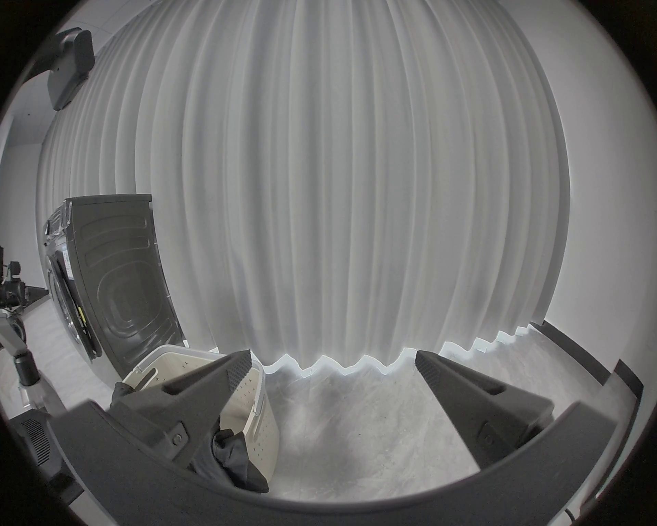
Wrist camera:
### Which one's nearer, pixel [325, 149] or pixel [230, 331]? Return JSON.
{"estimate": "pixel [325, 149]"}

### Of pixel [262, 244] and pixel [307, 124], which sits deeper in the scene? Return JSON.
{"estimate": "pixel [262, 244]"}

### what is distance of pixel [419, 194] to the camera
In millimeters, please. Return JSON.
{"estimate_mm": 543}

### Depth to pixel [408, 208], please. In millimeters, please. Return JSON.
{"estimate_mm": 561}

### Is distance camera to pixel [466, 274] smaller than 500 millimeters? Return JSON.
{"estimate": false}

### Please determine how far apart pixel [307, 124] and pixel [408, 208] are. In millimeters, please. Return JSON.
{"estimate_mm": 434}

